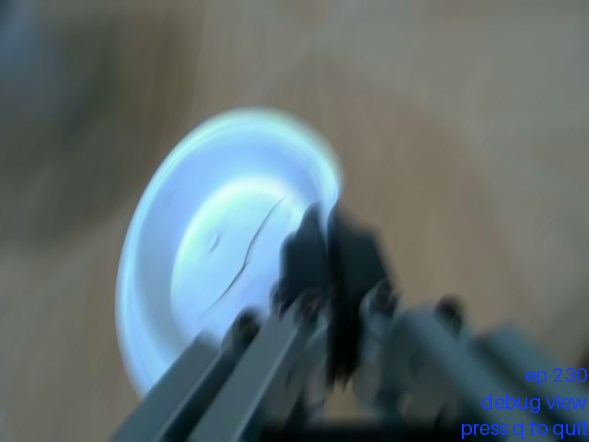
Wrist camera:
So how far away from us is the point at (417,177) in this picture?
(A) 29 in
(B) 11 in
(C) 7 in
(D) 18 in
(B) 11 in
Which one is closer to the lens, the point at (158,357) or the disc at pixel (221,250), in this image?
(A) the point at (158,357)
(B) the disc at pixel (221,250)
(A) the point at (158,357)
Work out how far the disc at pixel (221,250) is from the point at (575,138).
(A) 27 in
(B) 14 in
(B) 14 in
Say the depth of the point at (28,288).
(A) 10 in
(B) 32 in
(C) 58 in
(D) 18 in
(A) 10 in
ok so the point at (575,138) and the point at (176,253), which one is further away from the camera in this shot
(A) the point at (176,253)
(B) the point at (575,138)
(B) the point at (575,138)
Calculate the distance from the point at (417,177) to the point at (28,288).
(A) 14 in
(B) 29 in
(A) 14 in
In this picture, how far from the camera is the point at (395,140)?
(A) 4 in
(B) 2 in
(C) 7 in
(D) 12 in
(D) 12 in
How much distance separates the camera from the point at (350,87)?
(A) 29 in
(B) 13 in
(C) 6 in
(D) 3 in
(B) 13 in
